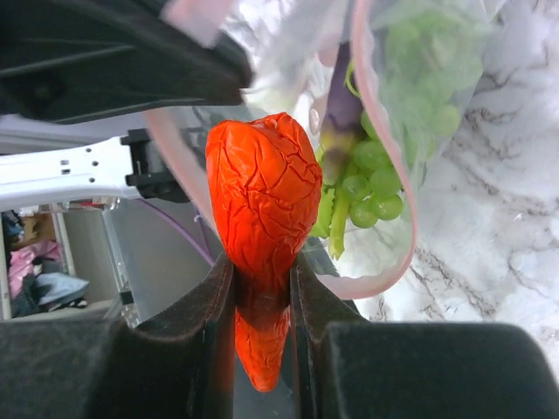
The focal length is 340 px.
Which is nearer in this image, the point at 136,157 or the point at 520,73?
the point at 520,73

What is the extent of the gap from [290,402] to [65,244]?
2012 millimetres

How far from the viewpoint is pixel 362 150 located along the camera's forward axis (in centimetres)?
21.6

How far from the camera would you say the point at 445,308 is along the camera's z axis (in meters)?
0.294

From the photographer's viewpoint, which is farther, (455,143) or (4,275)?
(4,275)

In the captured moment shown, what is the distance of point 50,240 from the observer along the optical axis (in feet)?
6.383

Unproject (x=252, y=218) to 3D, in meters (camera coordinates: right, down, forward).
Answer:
(-0.009, 0.002, 0.106)

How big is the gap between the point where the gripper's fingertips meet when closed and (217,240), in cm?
39.4

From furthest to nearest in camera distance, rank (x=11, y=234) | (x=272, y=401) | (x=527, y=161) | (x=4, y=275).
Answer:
(x=11, y=234)
(x=4, y=275)
(x=272, y=401)
(x=527, y=161)

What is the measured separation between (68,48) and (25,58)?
0.015 m

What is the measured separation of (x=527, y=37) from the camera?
0.809 ft

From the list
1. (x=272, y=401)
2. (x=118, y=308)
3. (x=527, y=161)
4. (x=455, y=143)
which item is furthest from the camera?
(x=118, y=308)

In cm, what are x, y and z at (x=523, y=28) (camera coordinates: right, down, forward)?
(17.7, -13.4, 24.8)

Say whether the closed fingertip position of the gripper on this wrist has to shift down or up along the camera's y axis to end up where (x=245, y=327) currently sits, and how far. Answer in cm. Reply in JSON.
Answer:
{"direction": "down", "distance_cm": 2.5}

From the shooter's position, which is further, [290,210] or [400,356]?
[290,210]

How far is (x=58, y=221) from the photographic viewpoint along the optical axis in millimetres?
2065

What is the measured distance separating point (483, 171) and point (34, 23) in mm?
290

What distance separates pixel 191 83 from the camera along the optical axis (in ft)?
0.367

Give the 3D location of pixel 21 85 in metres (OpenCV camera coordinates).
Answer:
(-0.090, -0.044, 0.118)

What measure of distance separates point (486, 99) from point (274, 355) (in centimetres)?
25.4

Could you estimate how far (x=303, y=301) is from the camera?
0.289ft

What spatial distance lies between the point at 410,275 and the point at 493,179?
0.359 ft

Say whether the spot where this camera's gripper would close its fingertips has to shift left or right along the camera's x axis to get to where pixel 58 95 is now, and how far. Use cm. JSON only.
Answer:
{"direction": "left", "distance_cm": 7.7}

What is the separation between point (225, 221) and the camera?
0.361 ft

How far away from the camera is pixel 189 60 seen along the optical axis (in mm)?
103

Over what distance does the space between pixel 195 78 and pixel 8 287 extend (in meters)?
2.041

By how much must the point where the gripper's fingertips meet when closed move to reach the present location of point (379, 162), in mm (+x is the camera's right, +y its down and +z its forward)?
(66, -49, 60)
